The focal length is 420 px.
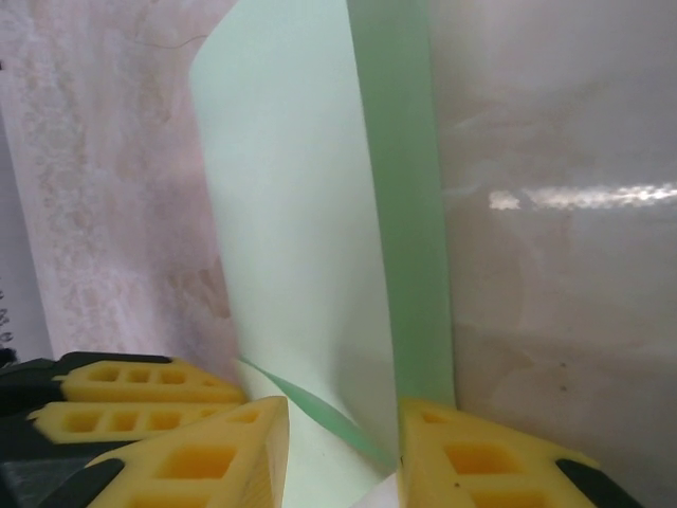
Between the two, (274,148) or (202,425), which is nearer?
(202,425)

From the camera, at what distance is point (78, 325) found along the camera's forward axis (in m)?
0.38

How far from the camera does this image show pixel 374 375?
0.10m

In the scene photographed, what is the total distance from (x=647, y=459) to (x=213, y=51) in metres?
0.15

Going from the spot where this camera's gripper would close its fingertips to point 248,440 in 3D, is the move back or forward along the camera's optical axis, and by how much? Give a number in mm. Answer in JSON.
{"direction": "back", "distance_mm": 24}

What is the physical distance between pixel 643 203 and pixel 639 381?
0.03m

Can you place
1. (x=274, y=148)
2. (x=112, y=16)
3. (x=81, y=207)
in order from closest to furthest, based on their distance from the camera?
(x=274, y=148) → (x=112, y=16) → (x=81, y=207)

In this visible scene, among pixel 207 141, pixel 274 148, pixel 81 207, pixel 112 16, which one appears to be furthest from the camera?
pixel 81 207

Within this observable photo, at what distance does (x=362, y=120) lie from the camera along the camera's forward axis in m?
0.09

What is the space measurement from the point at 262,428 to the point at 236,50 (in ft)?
0.36

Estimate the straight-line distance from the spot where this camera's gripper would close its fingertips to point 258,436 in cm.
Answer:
2.7

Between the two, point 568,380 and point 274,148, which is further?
point 274,148

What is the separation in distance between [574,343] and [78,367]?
15.4cm

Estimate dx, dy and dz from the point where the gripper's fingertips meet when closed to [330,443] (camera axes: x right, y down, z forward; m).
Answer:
(-0.003, 0.021, 0.032)

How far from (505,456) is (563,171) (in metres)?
0.05

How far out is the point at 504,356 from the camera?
8.3cm

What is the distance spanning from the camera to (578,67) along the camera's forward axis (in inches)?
2.58

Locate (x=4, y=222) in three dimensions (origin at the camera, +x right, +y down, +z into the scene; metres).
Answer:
(-0.437, -0.047, 0.537)

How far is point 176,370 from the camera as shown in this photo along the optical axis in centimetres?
15.6

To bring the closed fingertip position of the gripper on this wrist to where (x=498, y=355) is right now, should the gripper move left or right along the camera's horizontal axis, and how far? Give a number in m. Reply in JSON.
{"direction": "right", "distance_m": 0.032}

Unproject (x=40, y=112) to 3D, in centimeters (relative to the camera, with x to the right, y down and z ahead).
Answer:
(-24.9, -12.2, 34.4)

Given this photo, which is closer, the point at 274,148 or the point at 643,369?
the point at 643,369

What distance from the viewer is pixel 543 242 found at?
0.243 feet

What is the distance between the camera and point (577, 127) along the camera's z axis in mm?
67

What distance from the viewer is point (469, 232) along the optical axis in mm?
84

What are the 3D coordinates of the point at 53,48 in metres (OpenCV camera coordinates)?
(-0.194, -0.143, 0.279)
